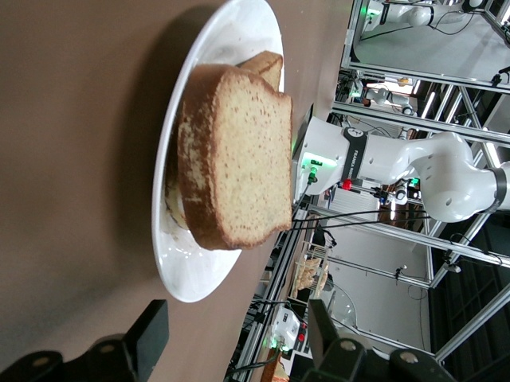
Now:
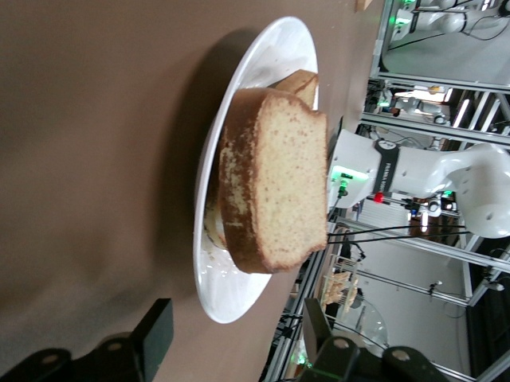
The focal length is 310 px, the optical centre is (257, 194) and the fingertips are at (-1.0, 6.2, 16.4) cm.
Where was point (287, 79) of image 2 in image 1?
[252, 60]
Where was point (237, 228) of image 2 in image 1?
[196, 204]
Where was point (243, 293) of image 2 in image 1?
[209, 274]
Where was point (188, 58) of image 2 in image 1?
[144, 31]
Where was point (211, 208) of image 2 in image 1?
[173, 188]
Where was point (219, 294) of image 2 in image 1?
[183, 274]
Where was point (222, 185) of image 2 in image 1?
[181, 160]
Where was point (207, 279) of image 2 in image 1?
[169, 257]
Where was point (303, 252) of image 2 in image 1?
[266, 231]
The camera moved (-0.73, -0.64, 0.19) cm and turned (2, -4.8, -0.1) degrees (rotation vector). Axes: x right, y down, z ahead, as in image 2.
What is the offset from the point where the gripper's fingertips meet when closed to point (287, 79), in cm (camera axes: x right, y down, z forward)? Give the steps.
Same point in image 1: (252, 60)
Lens distortion: small
Without the rotation = (252, 60) rotated by (-2, 4.8, 0.1) degrees = (278, 72)
Shift in x = 278 - 287 = -9 px, too small to triangulate
Depth ~ 23.6 cm
Right of the camera = (x - centre x) * depth / focal length = (287 - 257) * 23.6 / 310 = 2.3 cm
Down from the camera = (y - centre y) * depth / focal length = (79 - 194) * 23.6 / 310 = -8.8 cm
From the fingertips = (right, down, depth) - fingertips = (2.3, -8.8, 23.6) - (-1.0, 6.2, 16.4) = (3.3, -15.0, 7.2) cm
Between the fingers? no
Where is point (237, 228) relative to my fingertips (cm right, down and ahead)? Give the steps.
Same point in image 1: (196, 204)
Lens distortion: small
Without the rotation = (196, 204) rotated by (-2, 4.8, 0.1) degrees = (222, 215)
Shift in x = 222 - 237 = -15 px
Pixels from centre = 222 - 257 = -35 px
Depth = (focal length * move right - pixels from centre * move ahead) / shift = (310 * (-0.73) - (-35) * 0.19) / (-15) = (-226.3 - (-6.65)) / (-15) = -219.65 / (-15) = 14.6 cm
Right of the camera = (x - centre x) * depth / focal length = (237 - 257) * 14.6 / 310 = -0.9 cm
Down from the camera = (y - centre y) * depth / focal length = (228 - 194) * 14.6 / 310 = 1.6 cm
From the fingertips = (right, down, depth) - fingertips = (-0.9, 1.6, 14.6) - (-1.0, 6.2, 16.4) = (0.1, -4.6, -1.8) cm
Between the fingers? no
